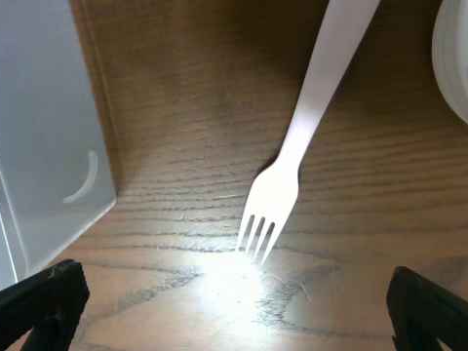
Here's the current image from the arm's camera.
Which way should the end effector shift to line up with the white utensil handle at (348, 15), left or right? Should be right.
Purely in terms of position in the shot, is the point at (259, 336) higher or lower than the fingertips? In the shot, the point at (259, 336) appears lower than the fingertips.
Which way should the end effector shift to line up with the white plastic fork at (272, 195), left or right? Should be right.
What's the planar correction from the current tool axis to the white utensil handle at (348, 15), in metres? The gripper should go 0.055m right and 0.078m up.
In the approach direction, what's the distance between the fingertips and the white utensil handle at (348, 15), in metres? About 0.096m, forward only.
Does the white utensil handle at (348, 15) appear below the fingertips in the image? No.
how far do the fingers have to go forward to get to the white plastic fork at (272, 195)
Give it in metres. 0.083m forward.
